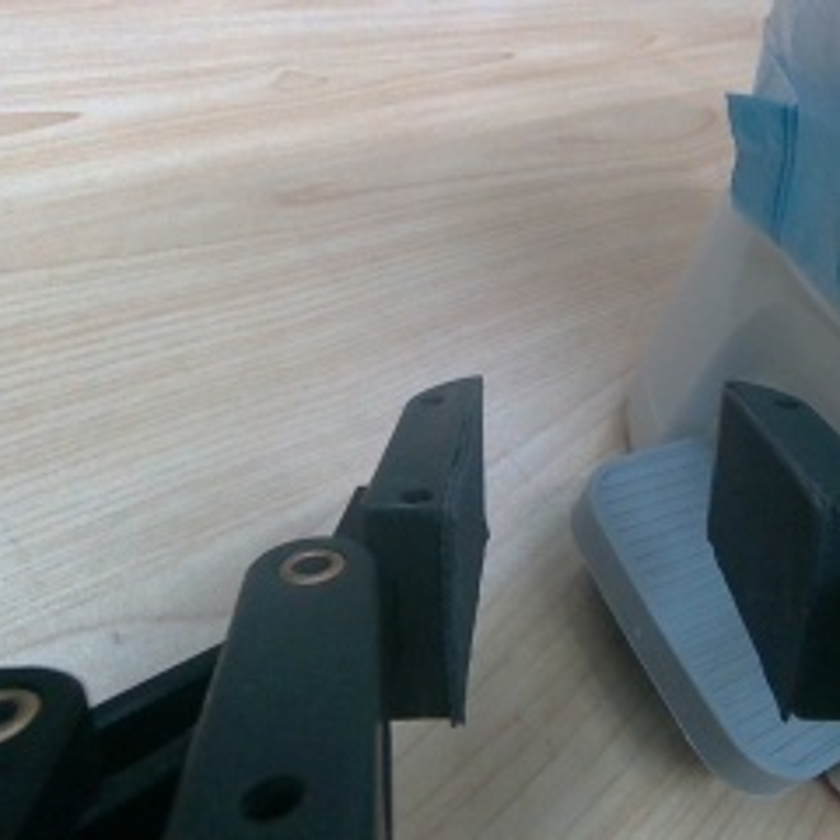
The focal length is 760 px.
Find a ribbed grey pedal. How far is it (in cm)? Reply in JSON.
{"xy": [642, 505], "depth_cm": 14.9}
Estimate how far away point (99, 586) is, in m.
0.14
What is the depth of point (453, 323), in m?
0.21
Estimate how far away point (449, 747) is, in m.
0.14
